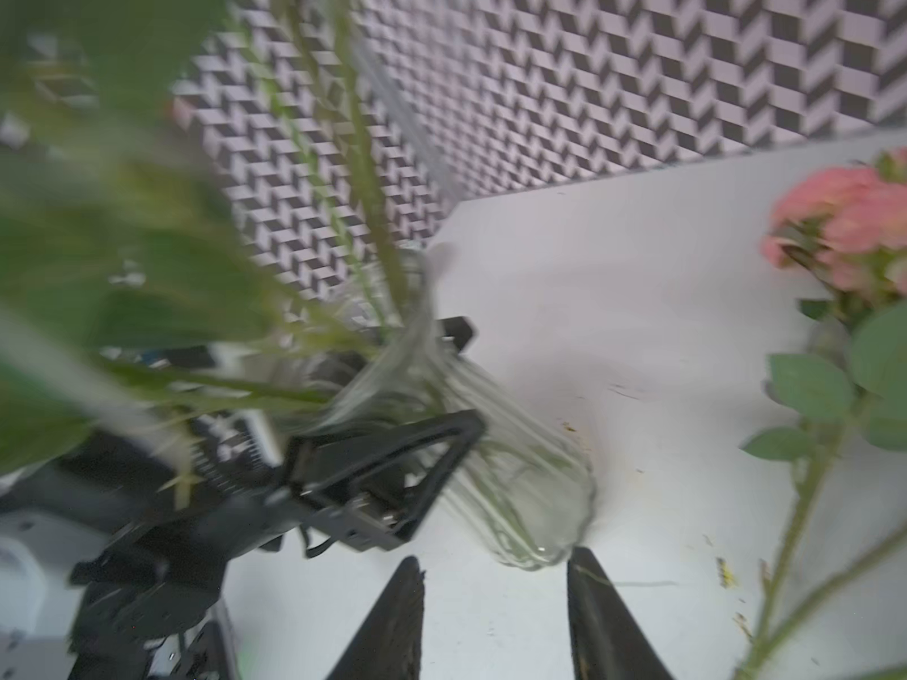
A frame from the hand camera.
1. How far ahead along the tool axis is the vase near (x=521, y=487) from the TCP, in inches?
approximately 4.0 inches
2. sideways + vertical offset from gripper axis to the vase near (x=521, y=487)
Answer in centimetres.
right: 3.3 centimetres / down: 7.9 centimetres
